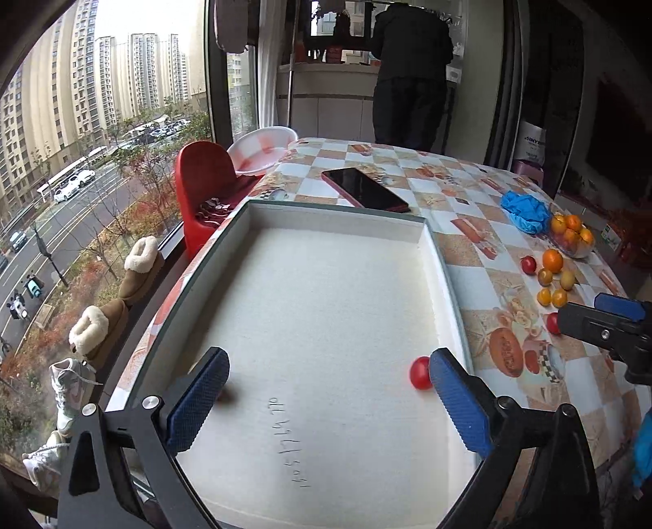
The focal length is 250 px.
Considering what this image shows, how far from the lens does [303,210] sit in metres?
0.28

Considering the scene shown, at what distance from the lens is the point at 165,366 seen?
0.480ft

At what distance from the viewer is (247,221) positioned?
271 mm

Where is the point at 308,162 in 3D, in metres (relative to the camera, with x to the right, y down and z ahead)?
(-0.041, -0.234, 0.470)

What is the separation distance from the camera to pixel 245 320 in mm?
193

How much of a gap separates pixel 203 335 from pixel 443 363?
0.558 ft

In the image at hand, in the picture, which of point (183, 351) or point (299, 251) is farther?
point (299, 251)

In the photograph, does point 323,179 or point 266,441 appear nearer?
point 266,441

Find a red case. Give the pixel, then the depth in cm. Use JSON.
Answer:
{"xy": [364, 189], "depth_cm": 37.2}

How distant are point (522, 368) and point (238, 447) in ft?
0.77

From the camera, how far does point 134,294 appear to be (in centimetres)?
63.5

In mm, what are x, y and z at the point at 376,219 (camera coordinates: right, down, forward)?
(53, -66, 272)

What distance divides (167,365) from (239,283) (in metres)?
0.10

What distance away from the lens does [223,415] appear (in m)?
0.14

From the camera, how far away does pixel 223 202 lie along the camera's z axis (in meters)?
0.84

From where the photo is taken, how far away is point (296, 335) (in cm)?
18.6

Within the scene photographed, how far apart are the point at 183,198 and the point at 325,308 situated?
78.6 centimetres

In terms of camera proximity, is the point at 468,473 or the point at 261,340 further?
the point at 261,340
